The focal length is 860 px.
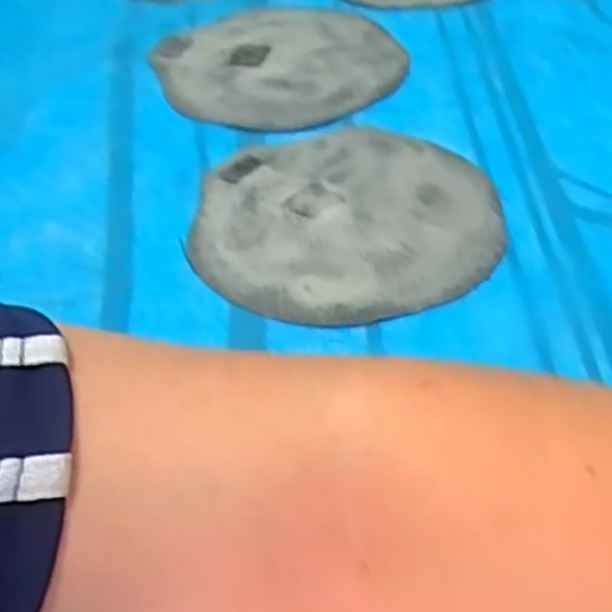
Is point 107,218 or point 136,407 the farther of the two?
point 107,218

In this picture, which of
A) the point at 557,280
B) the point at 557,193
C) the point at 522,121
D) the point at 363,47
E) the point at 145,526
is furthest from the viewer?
the point at 363,47

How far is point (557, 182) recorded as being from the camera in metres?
0.442

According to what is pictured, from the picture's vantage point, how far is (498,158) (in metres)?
0.469

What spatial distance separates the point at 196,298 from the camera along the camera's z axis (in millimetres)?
388

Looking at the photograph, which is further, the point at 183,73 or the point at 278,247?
the point at 183,73

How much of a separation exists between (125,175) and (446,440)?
29.8 cm

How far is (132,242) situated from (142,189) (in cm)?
5.2

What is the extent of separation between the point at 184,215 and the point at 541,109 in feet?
0.728

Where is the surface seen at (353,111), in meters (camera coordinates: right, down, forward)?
(0.028, -0.113, 0.497)

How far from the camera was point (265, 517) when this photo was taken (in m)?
0.224

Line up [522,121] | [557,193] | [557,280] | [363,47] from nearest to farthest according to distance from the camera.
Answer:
[557,280] < [557,193] < [522,121] < [363,47]

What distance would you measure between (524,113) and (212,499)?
356mm

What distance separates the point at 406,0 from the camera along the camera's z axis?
2.013 ft

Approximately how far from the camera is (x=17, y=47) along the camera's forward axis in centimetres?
53.8

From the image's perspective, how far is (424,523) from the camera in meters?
0.221

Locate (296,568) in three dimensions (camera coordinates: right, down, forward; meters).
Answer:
(-0.002, 0.068, 0.223)

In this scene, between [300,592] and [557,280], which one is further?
[557,280]

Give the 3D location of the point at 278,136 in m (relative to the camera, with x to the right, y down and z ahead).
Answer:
(-0.015, -0.095, 0.483)

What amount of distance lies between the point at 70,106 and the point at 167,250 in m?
0.146

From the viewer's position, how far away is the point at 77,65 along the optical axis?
0.537m

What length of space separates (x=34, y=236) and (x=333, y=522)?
0.867 feet

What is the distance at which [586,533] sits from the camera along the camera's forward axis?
0.703ft
